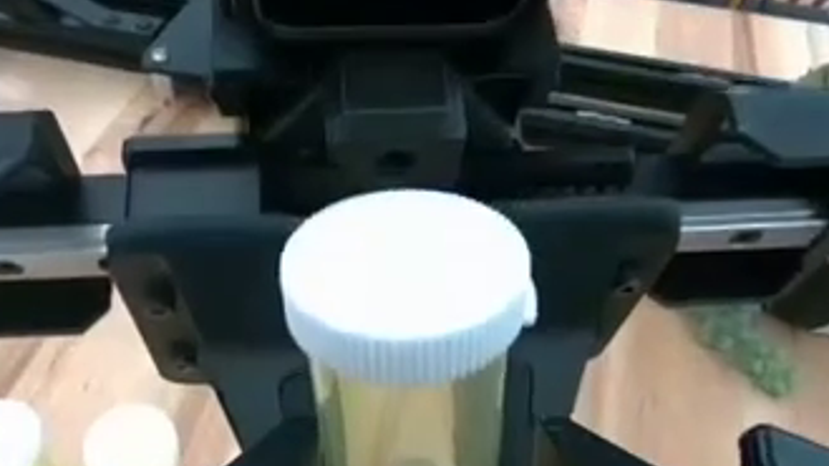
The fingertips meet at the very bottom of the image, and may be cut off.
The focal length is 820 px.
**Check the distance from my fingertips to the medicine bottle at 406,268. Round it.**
Something like 3 centimetres.

